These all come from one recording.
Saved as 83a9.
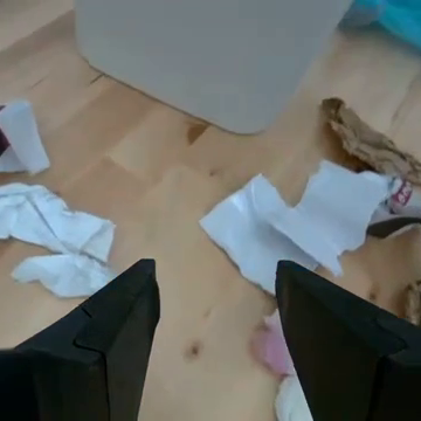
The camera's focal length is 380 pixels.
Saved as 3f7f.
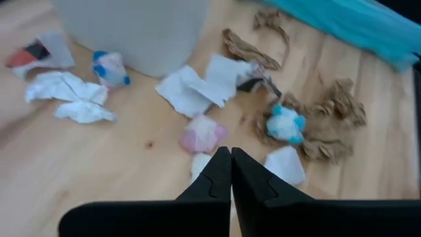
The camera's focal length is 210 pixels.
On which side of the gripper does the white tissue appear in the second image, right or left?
Left.
